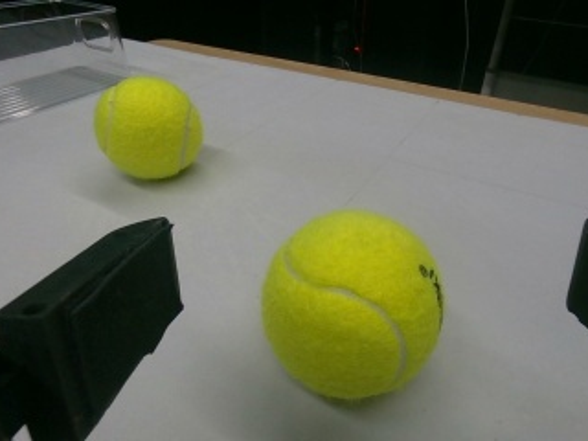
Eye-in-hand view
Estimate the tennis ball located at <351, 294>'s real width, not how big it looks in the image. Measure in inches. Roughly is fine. 2 inches.
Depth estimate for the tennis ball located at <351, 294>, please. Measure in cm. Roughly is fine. 12 centimeters.
